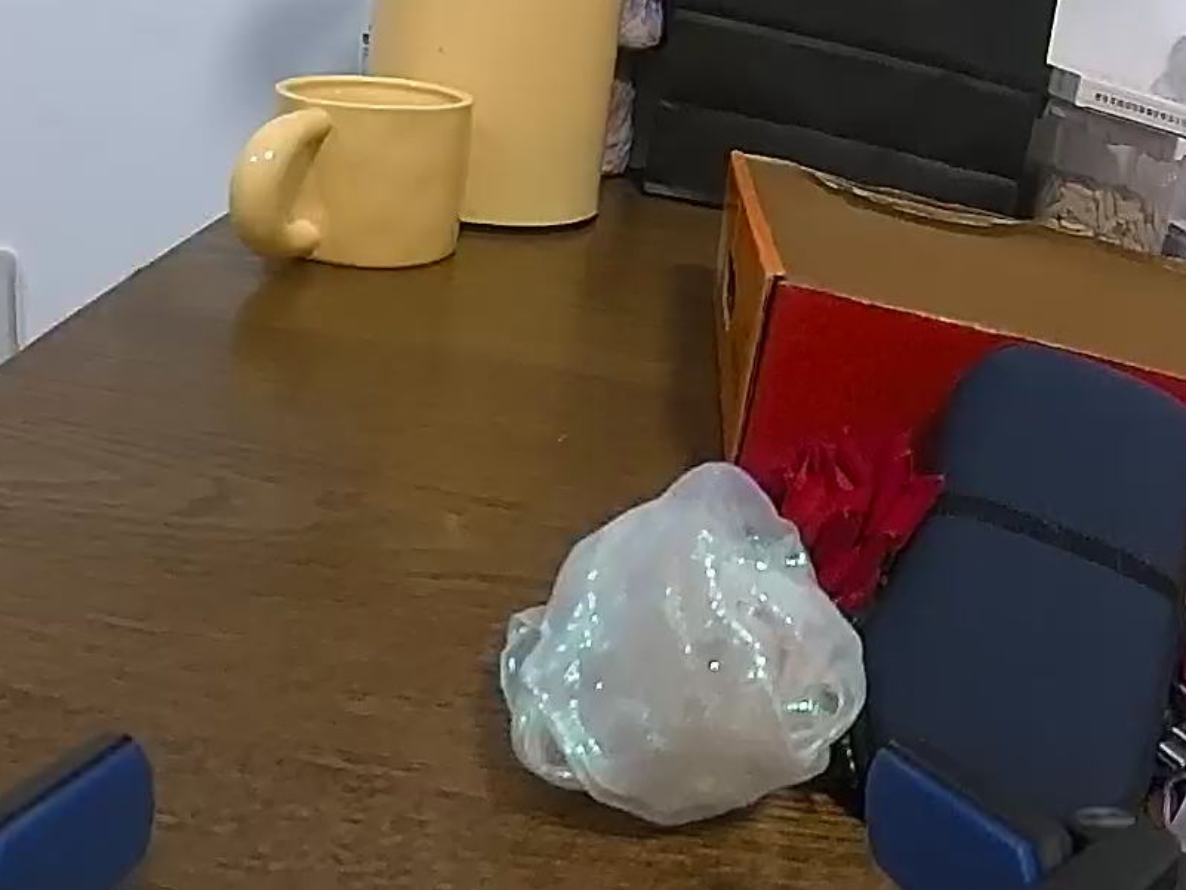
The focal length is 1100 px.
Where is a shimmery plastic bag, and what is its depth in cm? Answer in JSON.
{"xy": [687, 671], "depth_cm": 18.3}
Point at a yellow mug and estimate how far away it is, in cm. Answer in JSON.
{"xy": [359, 169], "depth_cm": 46.9}
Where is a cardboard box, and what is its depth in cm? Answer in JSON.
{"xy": [860, 304], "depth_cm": 29.1}
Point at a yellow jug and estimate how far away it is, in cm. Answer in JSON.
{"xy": [498, 2], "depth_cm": 52.1}
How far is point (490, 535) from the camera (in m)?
0.300
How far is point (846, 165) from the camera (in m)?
0.681
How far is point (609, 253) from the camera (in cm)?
55.8
